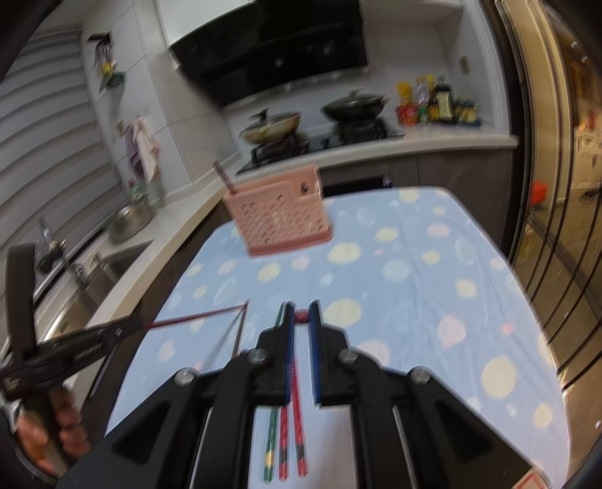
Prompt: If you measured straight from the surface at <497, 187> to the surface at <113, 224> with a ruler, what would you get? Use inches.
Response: 67.1

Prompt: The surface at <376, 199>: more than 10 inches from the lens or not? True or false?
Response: true

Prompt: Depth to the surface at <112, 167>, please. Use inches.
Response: 34.8

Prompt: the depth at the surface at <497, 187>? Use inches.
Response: 29.6

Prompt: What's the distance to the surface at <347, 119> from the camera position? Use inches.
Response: 36.8

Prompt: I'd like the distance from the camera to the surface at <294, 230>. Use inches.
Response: 18.1

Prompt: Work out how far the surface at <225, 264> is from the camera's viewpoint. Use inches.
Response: 20.0

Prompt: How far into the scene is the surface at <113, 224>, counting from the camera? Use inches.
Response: 29.6

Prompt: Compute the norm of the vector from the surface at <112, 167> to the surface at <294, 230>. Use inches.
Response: 46.1

